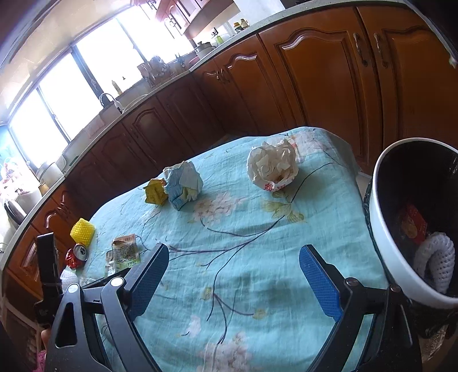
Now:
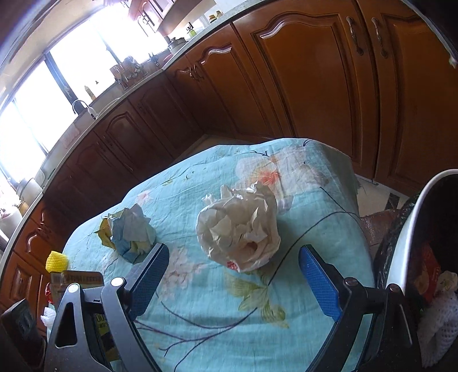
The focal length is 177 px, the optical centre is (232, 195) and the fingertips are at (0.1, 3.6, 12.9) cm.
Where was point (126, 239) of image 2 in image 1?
[181, 184]
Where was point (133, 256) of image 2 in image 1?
[181, 202]
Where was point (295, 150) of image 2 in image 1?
[307, 132]
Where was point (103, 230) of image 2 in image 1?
[152, 186]
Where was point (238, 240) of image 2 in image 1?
[273, 169]
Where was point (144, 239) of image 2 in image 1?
[195, 187]
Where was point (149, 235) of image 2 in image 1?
[198, 185]
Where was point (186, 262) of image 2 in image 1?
[230, 199]
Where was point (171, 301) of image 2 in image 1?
[216, 224]
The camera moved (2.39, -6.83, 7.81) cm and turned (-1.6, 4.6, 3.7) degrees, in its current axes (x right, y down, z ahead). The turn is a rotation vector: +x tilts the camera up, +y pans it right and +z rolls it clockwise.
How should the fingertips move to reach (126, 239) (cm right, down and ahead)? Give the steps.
In image 1: (181, 184)
Lens distortion: too large to triangulate
Depth by eye ≈ 18.1 cm
Right of the camera ≈ -12.8 cm
Down from the camera ≈ 5.2 cm
From the fingertips = (right, down, depth) − fingertips = (-12.8, 5.2, 18.1) − (0.1, 3.6, 12.9) = (-12.9, 1.6, 5.2) cm
Is that point where the fingertips would close? no
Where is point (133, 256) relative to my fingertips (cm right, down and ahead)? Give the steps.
In image 1: (181, 202)
Lens distortion: too large to triangulate
Depth by eye ≈ 19.9 cm
Right of the camera ≈ -13.1 cm
Down from the camera ≈ 8.0 cm
From the fingertips = (right, down, depth) − fingertips = (-13.1, 8.0, 19.9) − (0.1, 3.6, 12.9) = (-13.2, 4.4, 7.0) cm
Is that point where the fingertips would close? no
